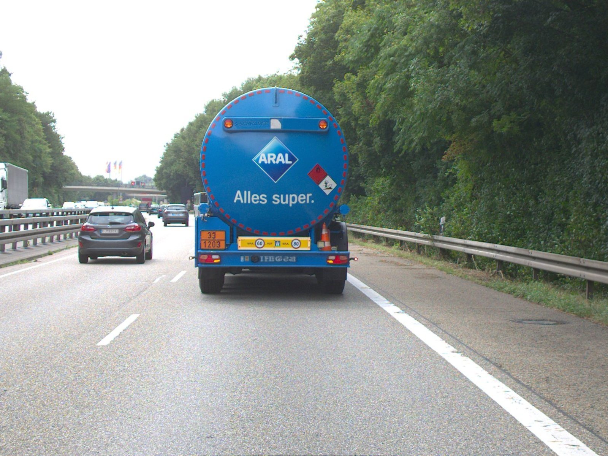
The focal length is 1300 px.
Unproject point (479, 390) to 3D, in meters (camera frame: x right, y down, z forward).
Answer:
(1.47, 1.35, 10.92)

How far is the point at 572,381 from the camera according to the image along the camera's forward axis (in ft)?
37.7

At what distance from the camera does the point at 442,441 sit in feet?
27.8

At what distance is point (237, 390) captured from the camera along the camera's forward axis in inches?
422

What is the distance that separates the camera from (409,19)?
1427 inches

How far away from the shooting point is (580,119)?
31441 mm

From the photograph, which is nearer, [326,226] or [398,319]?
[398,319]

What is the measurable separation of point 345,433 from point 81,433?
5.77 feet

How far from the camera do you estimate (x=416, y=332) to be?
15.9 meters

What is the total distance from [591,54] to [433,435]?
18.1 meters

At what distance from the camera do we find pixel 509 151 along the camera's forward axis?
4102 centimetres

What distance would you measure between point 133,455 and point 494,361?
5.69 meters

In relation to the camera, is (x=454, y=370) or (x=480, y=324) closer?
(x=454, y=370)

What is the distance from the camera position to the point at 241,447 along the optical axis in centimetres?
827

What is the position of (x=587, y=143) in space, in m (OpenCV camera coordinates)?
(6.12, -1.81, 28.13)

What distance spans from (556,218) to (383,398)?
2353 centimetres

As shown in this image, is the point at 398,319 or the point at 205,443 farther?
the point at 398,319

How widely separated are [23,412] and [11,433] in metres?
0.94

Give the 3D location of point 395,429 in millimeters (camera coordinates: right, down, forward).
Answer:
(629, 1383, 9009)

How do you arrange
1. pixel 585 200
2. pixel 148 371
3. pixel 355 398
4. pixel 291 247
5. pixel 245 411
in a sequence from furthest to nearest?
1. pixel 585 200
2. pixel 291 247
3. pixel 148 371
4. pixel 355 398
5. pixel 245 411

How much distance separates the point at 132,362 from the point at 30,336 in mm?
2756

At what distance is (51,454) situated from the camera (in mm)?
7933

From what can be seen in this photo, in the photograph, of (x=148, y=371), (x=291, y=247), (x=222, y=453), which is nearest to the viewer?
(x=222, y=453)
